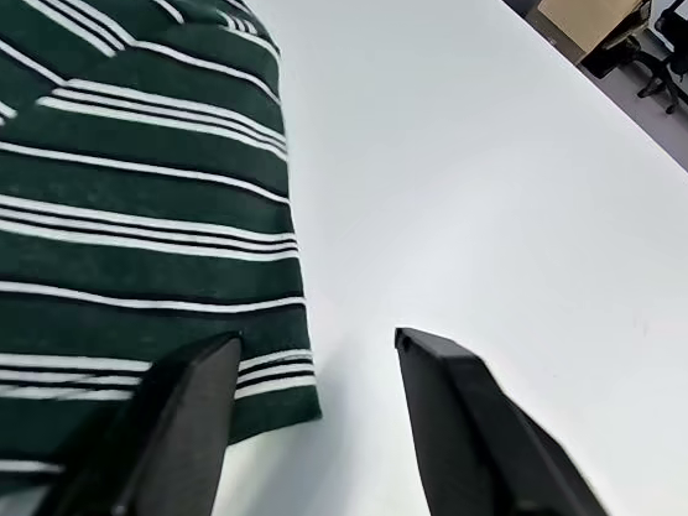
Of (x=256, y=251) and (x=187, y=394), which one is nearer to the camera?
(x=187, y=394)

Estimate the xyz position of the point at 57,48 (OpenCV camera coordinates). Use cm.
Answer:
(-9.0, -6.6, 12.1)

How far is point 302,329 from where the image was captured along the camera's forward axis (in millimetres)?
113

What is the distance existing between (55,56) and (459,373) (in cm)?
14.9

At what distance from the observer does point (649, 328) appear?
0.19 m

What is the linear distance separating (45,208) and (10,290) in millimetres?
25

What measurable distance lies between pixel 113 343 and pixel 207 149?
7.1 cm

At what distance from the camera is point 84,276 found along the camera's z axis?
0.09 meters

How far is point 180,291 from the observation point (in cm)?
10.3

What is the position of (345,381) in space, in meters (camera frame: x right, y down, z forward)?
(0.001, 0.037, 0.108)

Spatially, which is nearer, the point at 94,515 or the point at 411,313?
the point at 94,515

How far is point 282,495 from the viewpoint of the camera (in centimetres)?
8.9

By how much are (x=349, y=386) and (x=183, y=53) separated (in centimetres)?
13.0

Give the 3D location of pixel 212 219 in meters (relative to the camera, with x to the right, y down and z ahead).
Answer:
(-0.041, -0.012, 0.118)

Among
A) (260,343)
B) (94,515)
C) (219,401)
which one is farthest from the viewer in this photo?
(260,343)

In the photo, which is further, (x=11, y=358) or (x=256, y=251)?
(x=256, y=251)

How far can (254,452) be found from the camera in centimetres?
9.1

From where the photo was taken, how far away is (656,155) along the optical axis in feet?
0.96

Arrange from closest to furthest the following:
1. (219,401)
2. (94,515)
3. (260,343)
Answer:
(94,515), (219,401), (260,343)

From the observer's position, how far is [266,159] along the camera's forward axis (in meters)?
0.14

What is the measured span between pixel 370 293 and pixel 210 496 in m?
0.08

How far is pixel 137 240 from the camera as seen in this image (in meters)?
0.10

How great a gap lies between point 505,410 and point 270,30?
0.18 meters
